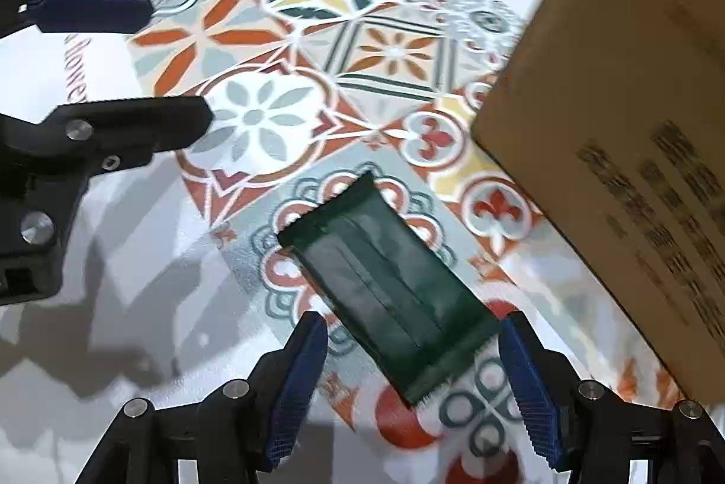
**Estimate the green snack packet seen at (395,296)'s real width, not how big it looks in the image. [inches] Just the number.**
1.9

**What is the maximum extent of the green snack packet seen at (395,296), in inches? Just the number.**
3.6

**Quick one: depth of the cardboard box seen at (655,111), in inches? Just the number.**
4.1

